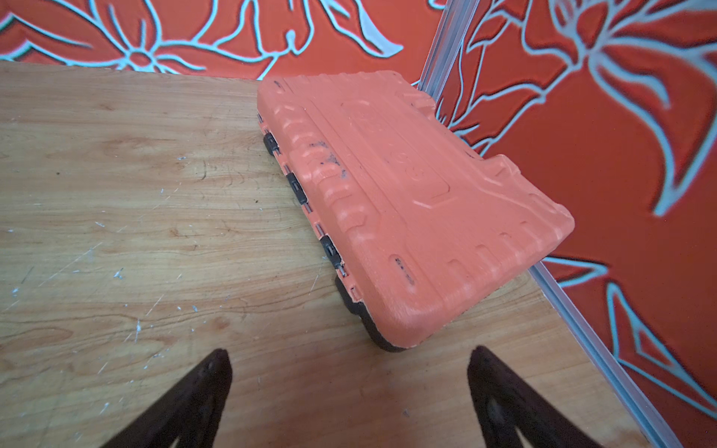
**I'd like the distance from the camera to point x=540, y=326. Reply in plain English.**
Point x=540, y=326 appears at a camera distance of 8.1 in.

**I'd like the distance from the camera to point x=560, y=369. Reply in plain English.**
Point x=560, y=369 appears at a camera distance of 7.3 in.

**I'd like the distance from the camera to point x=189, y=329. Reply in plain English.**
Point x=189, y=329 appears at a camera distance of 6.3 in.

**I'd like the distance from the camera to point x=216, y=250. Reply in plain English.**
Point x=216, y=250 appears at a camera distance of 7.7 in.

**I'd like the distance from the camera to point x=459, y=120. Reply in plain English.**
Point x=459, y=120 appears at a camera distance of 15.8 in.

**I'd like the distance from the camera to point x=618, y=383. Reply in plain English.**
Point x=618, y=383 appears at a camera distance of 9.7 in.

